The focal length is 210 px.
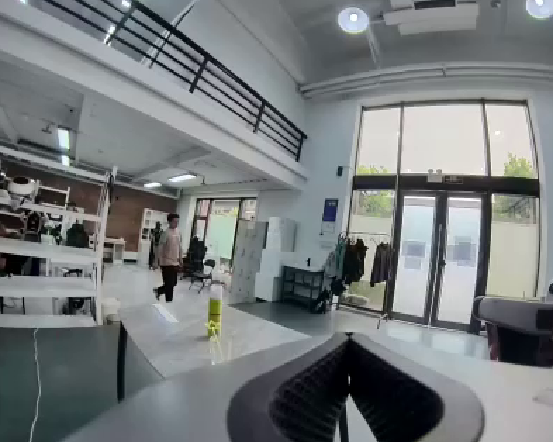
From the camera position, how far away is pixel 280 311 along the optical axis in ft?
11.893

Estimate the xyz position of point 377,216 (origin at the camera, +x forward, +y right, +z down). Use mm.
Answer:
(3680, 1882, -106)

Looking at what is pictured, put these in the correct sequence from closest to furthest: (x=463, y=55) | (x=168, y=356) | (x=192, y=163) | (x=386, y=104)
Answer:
(x=168, y=356)
(x=463, y=55)
(x=386, y=104)
(x=192, y=163)

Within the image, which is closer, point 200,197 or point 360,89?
point 360,89

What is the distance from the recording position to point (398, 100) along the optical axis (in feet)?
12.158

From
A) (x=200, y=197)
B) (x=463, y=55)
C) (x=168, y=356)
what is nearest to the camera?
(x=168, y=356)

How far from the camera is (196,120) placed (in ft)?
9.142

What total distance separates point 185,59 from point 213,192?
420.7 centimetres

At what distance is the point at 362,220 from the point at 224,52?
155.43 inches

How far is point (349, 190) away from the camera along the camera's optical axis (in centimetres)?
401.1

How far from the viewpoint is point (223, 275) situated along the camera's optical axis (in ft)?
19.325

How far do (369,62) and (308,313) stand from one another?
5.383 metres

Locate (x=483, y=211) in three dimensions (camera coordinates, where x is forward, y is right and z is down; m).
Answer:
(2.421, 3.348, -0.194)

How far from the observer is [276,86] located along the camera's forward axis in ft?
13.710

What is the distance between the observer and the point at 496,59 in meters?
2.004

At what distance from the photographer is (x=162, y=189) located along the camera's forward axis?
6865 millimetres

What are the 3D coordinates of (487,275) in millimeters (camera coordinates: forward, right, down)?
(2234, 3296, 888)

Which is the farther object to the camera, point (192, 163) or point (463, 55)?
point (192, 163)

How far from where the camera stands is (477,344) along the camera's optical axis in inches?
74.03

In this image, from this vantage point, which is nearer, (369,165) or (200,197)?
(369,165)

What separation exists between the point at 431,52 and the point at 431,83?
678mm

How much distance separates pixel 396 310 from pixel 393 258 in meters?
0.973

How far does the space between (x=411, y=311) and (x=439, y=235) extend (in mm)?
1465
